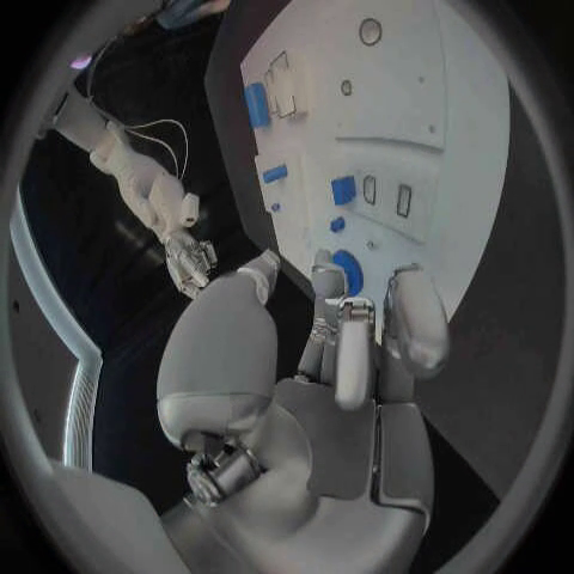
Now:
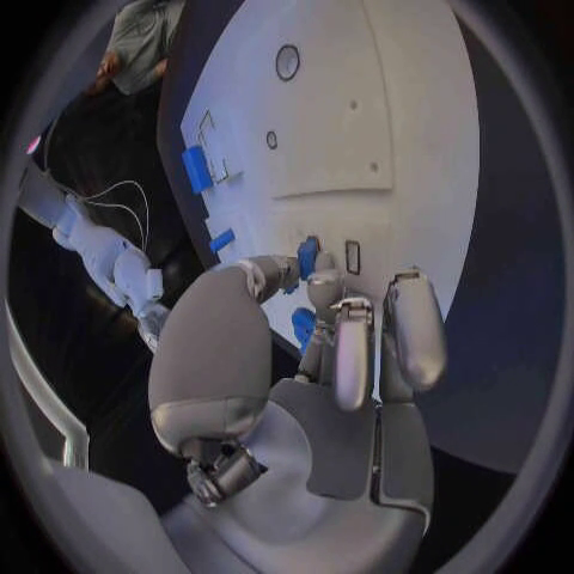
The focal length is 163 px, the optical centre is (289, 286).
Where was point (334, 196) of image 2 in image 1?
[395, 146]
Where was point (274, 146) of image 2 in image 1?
[348, 93]
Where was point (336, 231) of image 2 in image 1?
[392, 175]
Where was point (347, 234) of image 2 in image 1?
[402, 179]
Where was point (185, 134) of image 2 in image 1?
[246, 73]
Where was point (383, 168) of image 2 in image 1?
[438, 131]
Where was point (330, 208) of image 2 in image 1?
[390, 155]
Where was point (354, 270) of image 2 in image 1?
[403, 213]
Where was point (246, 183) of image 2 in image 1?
[311, 123]
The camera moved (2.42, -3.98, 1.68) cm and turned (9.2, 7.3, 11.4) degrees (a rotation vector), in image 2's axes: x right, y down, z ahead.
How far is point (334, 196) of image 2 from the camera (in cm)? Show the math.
Same point in image 1: (395, 146)
Lens distortion: too large to triangulate
Depth by eye ≈ 11.0 cm
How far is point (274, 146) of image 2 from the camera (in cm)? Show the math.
Same point in image 1: (348, 93)
Lens distortion: too large to triangulate
Depth by eye ≈ 11.5 cm
